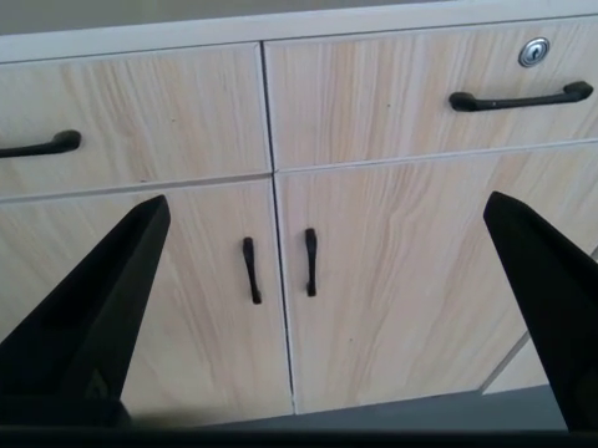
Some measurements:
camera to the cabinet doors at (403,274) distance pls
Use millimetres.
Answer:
About 581 mm.
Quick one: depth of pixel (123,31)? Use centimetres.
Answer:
About 28.1 cm.
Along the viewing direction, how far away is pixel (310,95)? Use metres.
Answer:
About 0.341 m.
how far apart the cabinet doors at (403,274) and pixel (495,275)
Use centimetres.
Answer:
About 16.0 cm.
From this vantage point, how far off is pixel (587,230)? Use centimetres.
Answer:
About 57.2 cm.
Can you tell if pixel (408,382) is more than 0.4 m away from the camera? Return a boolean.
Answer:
True
